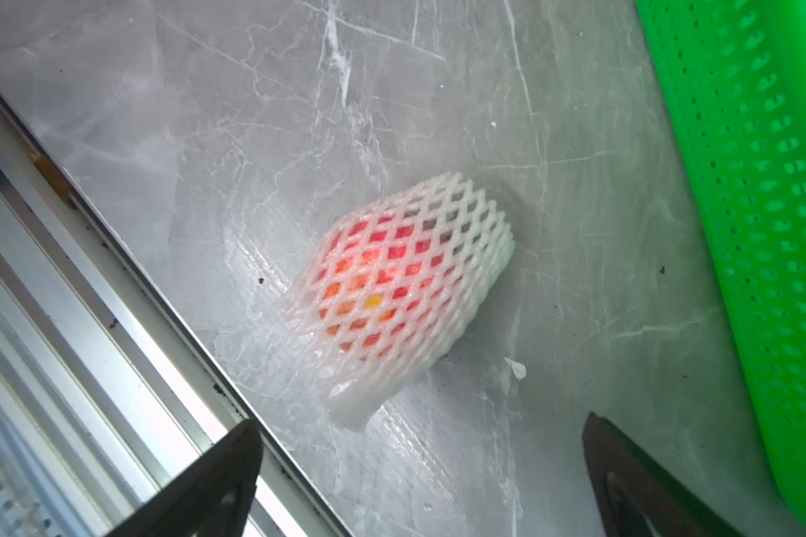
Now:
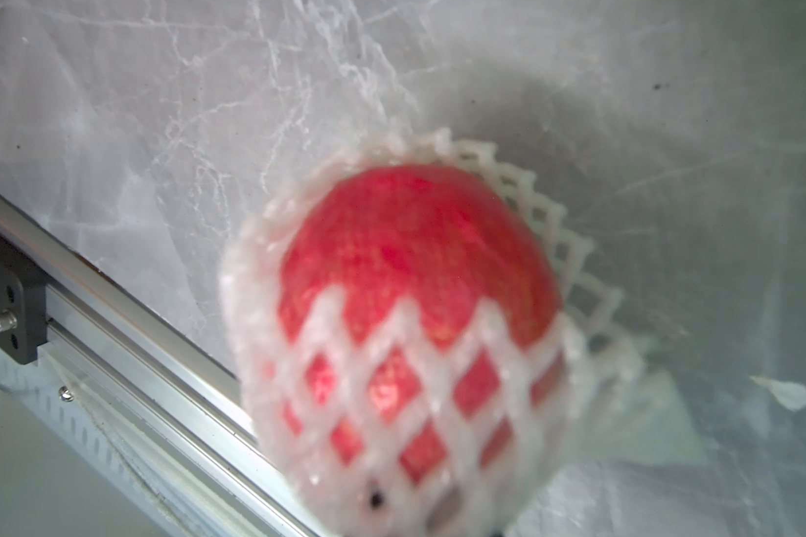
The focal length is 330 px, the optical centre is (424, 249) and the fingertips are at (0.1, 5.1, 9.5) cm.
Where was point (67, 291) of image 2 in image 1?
[7, 185]
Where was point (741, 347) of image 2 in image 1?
[503, 340]
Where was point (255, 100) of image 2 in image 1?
[293, 133]
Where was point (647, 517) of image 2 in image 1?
[449, 439]
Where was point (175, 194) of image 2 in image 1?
[200, 159]
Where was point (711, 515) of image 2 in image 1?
[477, 444]
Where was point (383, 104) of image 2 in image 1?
[369, 167]
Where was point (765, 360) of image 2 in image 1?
[511, 349]
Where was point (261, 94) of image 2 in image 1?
[299, 132]
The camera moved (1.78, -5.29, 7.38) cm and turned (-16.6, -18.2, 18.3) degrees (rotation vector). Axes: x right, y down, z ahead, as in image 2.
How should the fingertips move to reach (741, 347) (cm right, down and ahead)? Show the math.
Match in image 1: (503, 340)
Lens distortion: small
With the camera's turn undone = (503, 340) rotated by (16.6, 18.2, -18.3) degrees = (635, 198)
Disparity in y = 198 - 347 = -149 px
Pixels from centre = 198 - 249 = -51 px
Depth = (focal length * move down - pixels from centre * move ahead) / disparity = (330 * (-5.29) - (-51) * 7.38) / (-149) = (-1745.7 - (-376.38)) / (-149) = -1369.32 / (-149) = 9.2 cm
Right of the camera = (x - centre x) * depth / focal length = (741 - 424) * 9.2 / 330 = 8.8 cm
Down from the camera = (y - centre y) * depth / focal length = (347 - 249) * 9.2 / 330 = 2.7 cm
Offset = (right, down, depth) - fingertips = (8.8, 2.7, 9.2) - (0.1, 5.1, 9.5) = (8.7, -2.4, -0.3) cm
Would closing now pinch that exact spot? no
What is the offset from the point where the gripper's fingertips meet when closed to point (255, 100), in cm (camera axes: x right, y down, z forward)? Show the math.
Match in image 1: (293, 133)
Lens distortion: small
With the camera's turn undone = (293, 133) rotated by (16.6, 18.2, -18.3) degrees = (348, 64)
Disparity in x = 348 - 255 = 93 px
Pixels from centre = 348 - 424 = -76 px
Depth = (focal length * move right - pixels from centre * move ahead) / disparity = (330 * 1.78 - (-76) * 7.38) / 93 = (587.4 - (-560.88)) / 93 = 1148.28 / 93 = 12.3 cm
Right of the camera ≈ -6.3 cm
Down from the camera ≈ -5.2 cm
Offset = (right, down, depth) - fingertips = (-6.3, -5.2, 12.3) - (0.1, 5.1, 9.5) = (-6.4, -10.3, 2.8) cm
Would closing now pinch that exact spot? no
